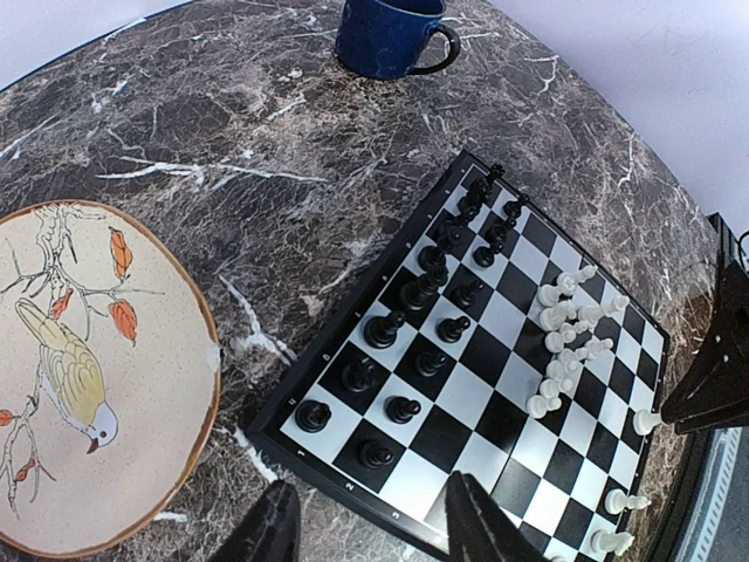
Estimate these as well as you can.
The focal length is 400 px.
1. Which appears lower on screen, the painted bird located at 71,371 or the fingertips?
The fingertips are lower in the picture.
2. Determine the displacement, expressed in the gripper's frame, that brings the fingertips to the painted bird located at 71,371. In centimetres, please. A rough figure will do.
Measured from the fingertips in the gripper's frame, the painted bird located at 71,371 lies 17 centimetres to the left, 3 centimetres down and 8 centimetres forward.
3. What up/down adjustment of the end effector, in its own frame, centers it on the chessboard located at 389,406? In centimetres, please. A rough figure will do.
The TCP, moving up or down in the gripper's own frame to center on the chessboard located at 389,406, needs to go 6 centimetres down.
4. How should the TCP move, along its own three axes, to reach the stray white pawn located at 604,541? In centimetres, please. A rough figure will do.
In the end effector's own frame, reaching the stray white pawn located at 604,541 takes a move of 17 centimetres to the right, 17 centimetres down and 5 centimetres forward.
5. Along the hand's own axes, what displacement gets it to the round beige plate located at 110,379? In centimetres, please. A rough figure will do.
Move 14 centimetres to the left, 4 centimetres down and 8 centimetres forward.
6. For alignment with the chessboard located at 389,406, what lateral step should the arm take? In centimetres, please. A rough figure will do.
It's 1 centimetre to the right.
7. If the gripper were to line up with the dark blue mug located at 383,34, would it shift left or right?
Easy: right.
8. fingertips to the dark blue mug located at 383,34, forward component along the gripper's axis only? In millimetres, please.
303 millimetres more.
